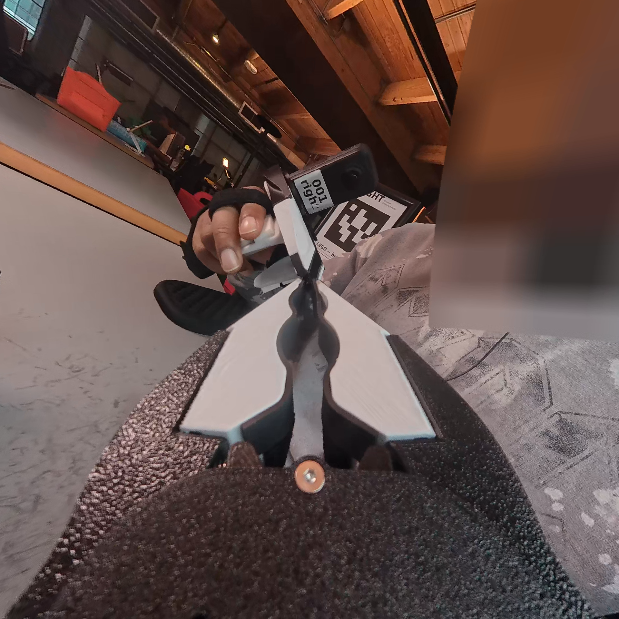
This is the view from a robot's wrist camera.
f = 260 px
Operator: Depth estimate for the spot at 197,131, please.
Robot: The depth is 490cm.
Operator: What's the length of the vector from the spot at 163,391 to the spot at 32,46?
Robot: Around 575cm, point to point.
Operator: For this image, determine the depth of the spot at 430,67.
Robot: Its depth is about 257cm.
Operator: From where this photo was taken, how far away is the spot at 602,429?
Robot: I'd say 17cm.
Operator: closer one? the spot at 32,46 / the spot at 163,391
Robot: That would be the spot at 163,391.
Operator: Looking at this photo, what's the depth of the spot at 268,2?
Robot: Approximately 288cm.
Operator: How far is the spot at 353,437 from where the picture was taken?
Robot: Close to 7cm.
